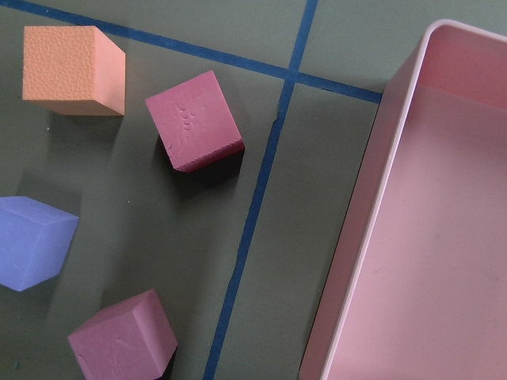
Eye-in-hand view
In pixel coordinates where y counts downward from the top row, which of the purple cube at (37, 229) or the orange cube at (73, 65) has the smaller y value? the orange cube
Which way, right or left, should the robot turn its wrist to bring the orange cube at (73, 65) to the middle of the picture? left
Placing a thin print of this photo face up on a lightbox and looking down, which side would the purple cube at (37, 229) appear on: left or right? left
